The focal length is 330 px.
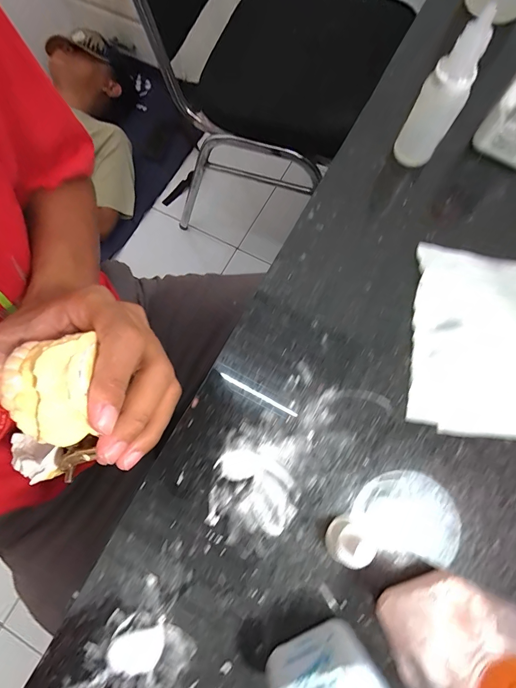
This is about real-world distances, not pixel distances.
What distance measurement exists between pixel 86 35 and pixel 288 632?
1501 millimetres

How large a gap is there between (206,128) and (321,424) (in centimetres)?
77.2

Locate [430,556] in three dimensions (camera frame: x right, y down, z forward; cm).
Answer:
(8.3, 10.4, 15.9)

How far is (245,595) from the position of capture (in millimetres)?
150

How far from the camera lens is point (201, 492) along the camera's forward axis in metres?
0.165

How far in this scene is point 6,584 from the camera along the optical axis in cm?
78.1

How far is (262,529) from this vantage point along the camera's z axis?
161 mm

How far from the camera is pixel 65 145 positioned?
0.307m

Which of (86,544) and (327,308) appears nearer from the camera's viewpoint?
(327,308)

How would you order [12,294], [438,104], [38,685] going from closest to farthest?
[38,685] → [438,104] → [12,294]

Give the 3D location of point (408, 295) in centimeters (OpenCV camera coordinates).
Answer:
(8.8, -2.7, 20.5)

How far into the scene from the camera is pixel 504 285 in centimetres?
20.4

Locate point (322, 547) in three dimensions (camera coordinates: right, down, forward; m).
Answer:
(0.032, 0.102, 0.160)

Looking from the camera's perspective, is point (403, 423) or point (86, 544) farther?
point (86, 544)

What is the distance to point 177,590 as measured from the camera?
149 millimetres

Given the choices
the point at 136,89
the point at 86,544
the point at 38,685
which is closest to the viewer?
the point at 38,685

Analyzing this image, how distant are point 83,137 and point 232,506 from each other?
0.355 m

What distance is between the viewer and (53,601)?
33.9 cm

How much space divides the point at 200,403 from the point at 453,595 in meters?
0.143

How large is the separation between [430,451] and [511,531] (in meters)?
0.051

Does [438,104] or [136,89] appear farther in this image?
[136,89]

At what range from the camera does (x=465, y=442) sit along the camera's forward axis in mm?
177

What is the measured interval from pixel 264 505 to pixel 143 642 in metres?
0.084
